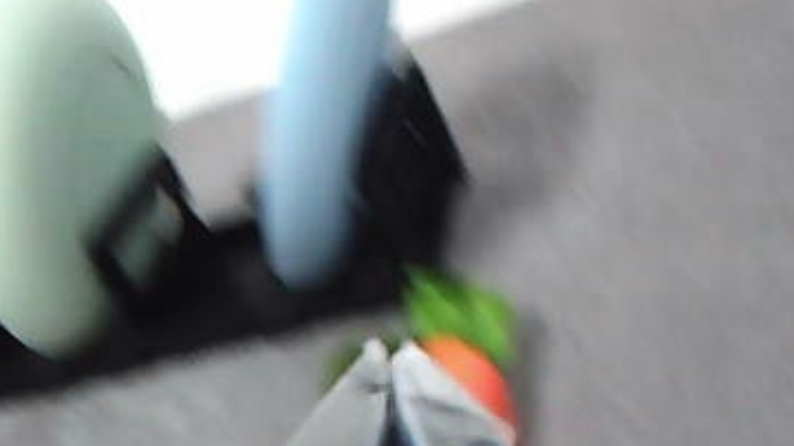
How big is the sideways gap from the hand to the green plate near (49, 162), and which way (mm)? 153 left
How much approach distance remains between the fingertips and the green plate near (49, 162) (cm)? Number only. 30.5
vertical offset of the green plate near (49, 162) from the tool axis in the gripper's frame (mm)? 80 down
